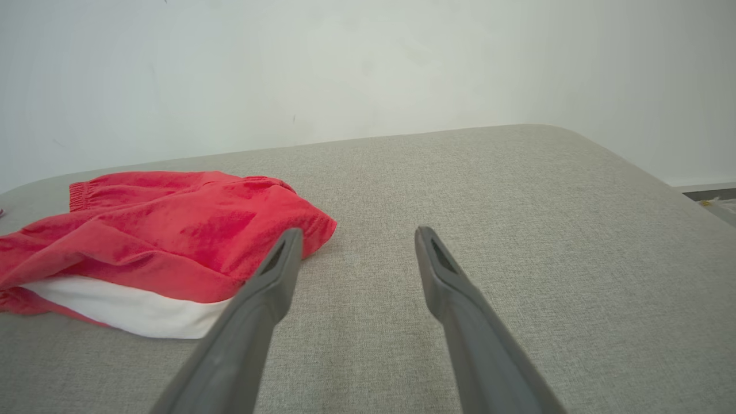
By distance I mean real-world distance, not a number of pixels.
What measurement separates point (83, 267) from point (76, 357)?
0.211ft

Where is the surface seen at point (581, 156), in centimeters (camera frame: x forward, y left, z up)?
(35.2, -27.6, 9.4)

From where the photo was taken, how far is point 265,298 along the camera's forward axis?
8.1 centimetres

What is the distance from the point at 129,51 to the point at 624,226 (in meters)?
0.84

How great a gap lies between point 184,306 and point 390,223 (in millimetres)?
173

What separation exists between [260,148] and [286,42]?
23.0cm

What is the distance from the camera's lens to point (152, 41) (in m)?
0.52

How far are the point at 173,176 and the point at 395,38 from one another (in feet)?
1.57

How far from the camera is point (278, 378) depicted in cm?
16.9

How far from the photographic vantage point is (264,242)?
200 millimetres

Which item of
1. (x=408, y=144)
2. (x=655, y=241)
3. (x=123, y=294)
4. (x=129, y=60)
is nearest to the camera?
(x=123, y=294)

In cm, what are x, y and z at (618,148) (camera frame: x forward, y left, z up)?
(67.1, -62.5, 20.3)

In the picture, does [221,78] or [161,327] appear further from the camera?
[221,78]

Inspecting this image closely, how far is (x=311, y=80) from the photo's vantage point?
577 mm

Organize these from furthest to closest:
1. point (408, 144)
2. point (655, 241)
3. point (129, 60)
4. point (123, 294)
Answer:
point (129, 60) → point (408, 144) → point (655, 241) → point (123, 294)

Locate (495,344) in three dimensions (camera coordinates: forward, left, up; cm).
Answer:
(6.4, -3.0, -2.7)

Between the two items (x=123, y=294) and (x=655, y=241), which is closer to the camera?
(x=123, y=294)

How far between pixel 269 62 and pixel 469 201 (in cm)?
51.5

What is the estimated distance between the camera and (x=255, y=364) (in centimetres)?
7.0

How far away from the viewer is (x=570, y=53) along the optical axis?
554mm

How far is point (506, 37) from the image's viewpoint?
53.9 centimetres

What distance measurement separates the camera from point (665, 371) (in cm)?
14.8

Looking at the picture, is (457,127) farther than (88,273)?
Yes
